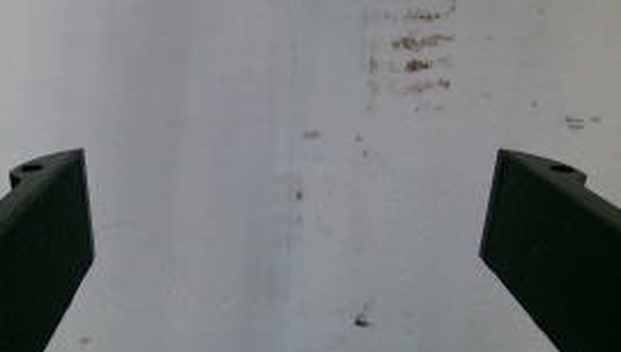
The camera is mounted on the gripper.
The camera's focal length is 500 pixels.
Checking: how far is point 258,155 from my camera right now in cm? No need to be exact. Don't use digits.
Twenty-six centimetres
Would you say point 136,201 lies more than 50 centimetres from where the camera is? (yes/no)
No
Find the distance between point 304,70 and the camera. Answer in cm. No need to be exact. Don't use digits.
Twenty-five centimetres
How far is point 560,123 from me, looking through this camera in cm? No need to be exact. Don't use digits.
Twenty-six centimetres
